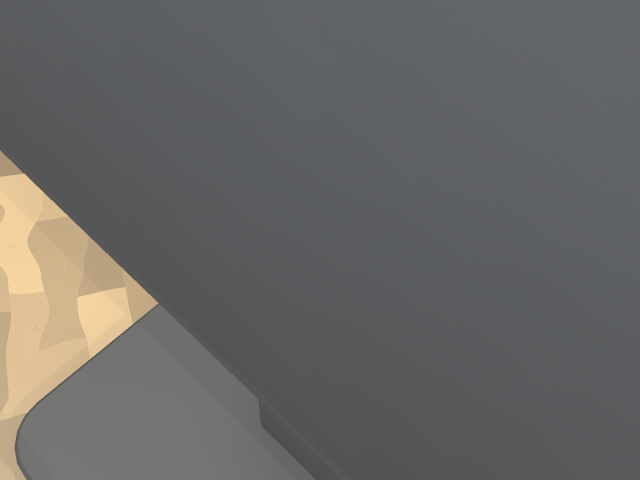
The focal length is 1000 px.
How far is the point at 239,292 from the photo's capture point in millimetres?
319

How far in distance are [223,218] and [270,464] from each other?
0.634 ft

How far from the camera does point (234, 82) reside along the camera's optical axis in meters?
0.224

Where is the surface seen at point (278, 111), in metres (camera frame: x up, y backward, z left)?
(0.028, -0.216, 0.009)

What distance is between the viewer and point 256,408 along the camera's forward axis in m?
0.461

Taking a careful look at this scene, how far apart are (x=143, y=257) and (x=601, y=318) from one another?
0.778 ft

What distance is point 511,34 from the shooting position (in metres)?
0.145

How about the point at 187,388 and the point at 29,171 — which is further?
the point at 187,388

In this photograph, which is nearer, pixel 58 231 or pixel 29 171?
pixel 29 171

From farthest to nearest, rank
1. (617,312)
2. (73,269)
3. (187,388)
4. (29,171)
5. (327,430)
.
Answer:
(73,269), (187,388), (29,171), (327,430), (617,312)

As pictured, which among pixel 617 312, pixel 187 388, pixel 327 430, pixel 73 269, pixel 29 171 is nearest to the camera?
pixel 617 312

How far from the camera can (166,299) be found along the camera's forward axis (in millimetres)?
395

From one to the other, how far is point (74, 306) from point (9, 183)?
0.285ft

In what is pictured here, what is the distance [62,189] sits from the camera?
1.339 ft

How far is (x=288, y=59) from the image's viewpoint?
19.9 cm

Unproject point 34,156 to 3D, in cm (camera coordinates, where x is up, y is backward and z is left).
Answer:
(3.4, -40.8, 11.6)

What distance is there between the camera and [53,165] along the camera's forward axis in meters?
0.394

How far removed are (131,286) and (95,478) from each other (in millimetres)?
103

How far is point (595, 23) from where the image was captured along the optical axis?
13.1 cm

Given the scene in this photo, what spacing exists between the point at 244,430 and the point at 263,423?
1.1 cm

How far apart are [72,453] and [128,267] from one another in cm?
9.8

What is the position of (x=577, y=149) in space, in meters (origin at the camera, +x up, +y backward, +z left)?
(0.014, -0.150, -0.039)

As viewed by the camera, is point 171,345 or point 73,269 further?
point 73,269
